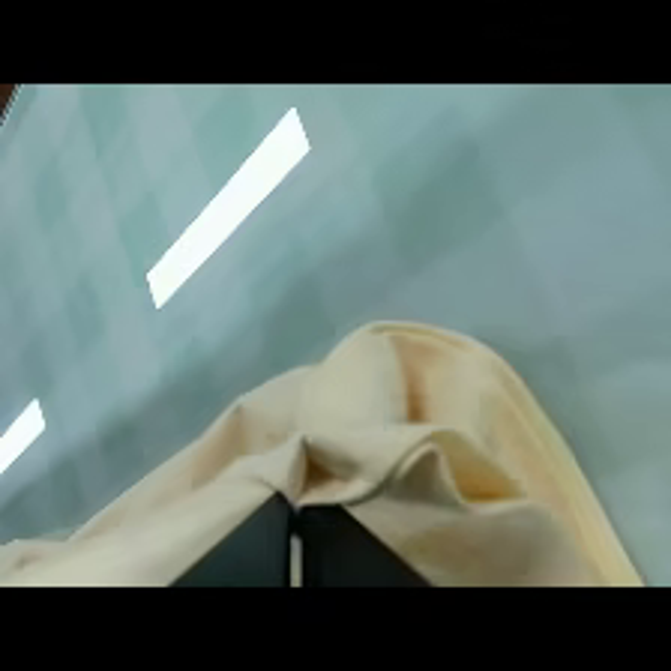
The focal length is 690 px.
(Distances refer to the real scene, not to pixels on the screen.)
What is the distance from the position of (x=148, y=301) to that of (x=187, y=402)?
59mm

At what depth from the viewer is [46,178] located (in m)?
0.413

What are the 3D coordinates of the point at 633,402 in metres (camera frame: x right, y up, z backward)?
(0.087, -0.008, -0.174)

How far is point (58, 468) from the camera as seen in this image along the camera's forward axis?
444 millimetres

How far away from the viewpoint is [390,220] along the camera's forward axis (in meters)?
0.231

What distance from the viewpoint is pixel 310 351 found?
263mm

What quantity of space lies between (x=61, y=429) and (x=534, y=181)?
1.101ft

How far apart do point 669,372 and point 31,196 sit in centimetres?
38.2

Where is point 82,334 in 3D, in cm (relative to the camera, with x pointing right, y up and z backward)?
(-12.2, 2.3, -40.0)

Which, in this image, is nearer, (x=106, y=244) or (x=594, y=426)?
(x=594, y=426)

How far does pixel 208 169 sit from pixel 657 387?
20.5cm

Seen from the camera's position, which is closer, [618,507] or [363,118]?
[618,507]

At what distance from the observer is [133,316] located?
35.9 cm

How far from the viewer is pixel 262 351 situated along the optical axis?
0.928 feet

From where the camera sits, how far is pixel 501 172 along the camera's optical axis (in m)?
0.199

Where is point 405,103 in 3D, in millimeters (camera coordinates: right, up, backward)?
(37, 88, -224)

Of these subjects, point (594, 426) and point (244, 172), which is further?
point (244, 172)

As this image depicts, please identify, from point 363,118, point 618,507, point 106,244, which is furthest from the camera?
point 106,244

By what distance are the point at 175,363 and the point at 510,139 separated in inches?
7.47

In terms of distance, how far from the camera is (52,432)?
17.49 inches

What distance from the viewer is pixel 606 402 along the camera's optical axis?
7.00 inches

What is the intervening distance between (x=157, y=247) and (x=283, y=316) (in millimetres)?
98

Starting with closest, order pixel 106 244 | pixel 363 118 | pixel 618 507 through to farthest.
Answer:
pixel 618 507, pixel 363 118, pixel 106 244
